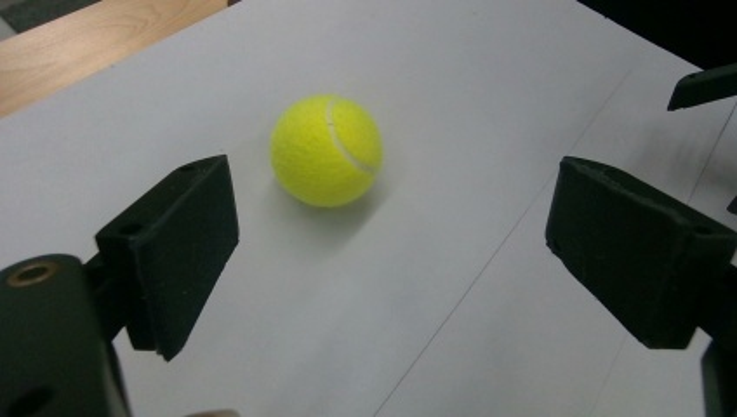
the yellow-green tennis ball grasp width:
6.1 cm
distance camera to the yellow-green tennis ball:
19.7 cm
